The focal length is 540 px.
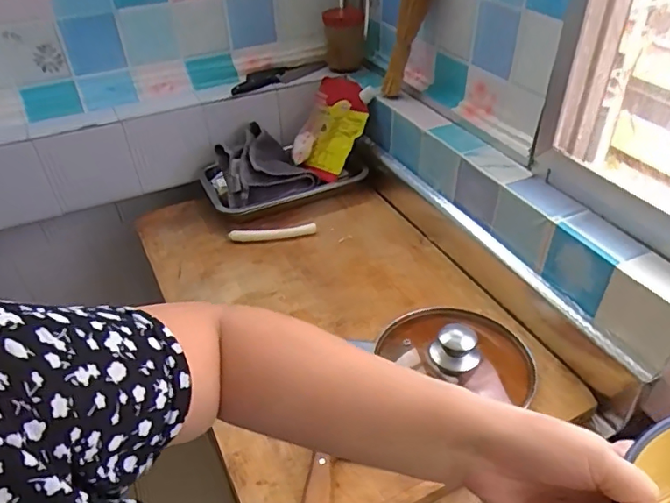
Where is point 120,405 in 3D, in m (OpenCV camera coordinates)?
(-0.113, 0.081, 0.278)

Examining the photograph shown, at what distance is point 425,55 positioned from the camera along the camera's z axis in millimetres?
942

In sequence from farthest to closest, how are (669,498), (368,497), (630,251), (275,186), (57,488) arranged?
(275,186)
(630,251)
(368,497)
(669,498)
(57,488)

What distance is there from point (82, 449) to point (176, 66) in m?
0.886

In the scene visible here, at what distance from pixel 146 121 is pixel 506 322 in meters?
0.701

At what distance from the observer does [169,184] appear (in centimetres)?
105.9

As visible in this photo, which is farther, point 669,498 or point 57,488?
point 669,498

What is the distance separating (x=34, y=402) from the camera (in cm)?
23.6

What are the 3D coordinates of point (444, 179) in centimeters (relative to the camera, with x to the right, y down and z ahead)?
(17.6, -11.4, 87.2)

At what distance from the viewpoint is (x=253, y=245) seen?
3.005ft

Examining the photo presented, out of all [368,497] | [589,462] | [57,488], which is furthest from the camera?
[368,497]

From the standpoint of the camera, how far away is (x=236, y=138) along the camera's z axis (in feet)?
3.248

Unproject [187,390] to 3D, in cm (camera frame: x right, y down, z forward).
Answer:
(-9.0, 8.5, 32.4)

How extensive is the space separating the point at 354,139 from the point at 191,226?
13.22 inches

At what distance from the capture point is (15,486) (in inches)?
8.05

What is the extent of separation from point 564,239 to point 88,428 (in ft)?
1.927

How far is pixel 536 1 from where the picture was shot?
2.399 ft

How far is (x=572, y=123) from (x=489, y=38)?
224 mm

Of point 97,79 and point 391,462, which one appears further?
point 97,79

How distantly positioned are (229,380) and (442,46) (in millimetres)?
738

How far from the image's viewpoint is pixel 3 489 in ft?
0.664

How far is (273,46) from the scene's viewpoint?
108.3 cm

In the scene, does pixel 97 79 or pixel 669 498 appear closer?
pixel 669 498
